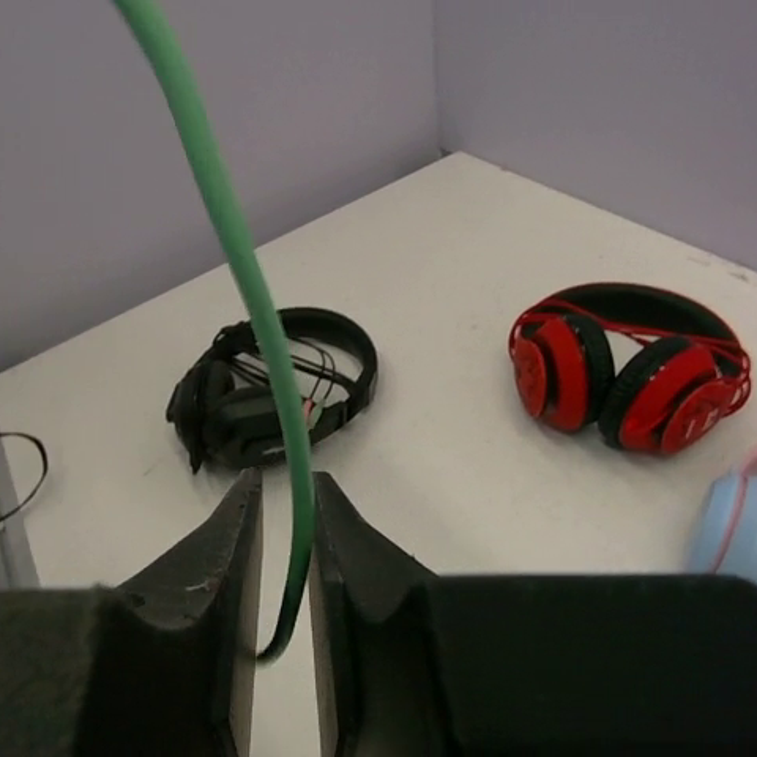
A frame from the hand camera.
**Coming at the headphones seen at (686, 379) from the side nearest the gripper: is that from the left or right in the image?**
left

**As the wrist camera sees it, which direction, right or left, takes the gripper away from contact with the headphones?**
left

